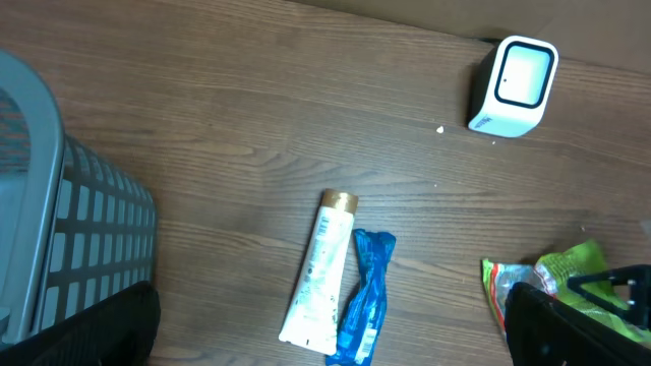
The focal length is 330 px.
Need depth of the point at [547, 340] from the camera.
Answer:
About 2.8 inches.
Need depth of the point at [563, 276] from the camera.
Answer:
About 17.6 inches.
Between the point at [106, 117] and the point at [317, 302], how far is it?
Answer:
About 15.9 inches.
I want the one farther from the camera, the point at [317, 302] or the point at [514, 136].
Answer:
The point at [514, 136].
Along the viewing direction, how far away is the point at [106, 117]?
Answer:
About 18.8 inches.
